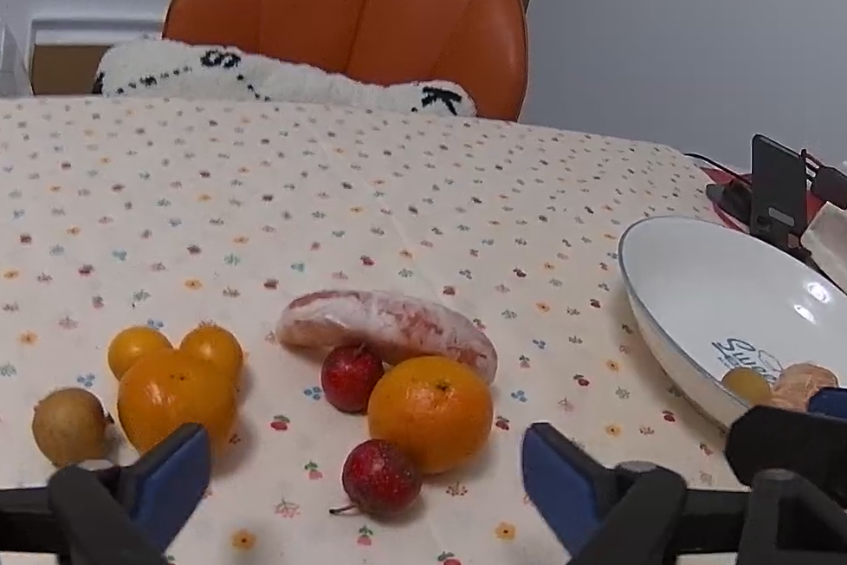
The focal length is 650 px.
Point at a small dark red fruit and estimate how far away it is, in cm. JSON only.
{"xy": [383, 482], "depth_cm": 19.6}
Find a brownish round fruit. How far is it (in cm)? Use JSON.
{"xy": [70, 419], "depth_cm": 18.6}
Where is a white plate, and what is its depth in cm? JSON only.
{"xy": [714, 298], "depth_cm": 35.9}
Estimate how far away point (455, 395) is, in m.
0.212
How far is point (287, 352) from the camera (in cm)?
26.6
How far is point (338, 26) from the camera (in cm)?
82.9
